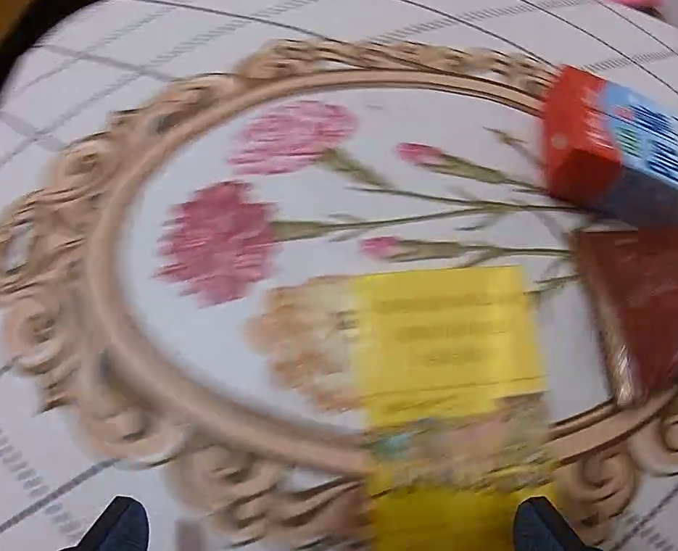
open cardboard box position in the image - No open cardboard box in view.
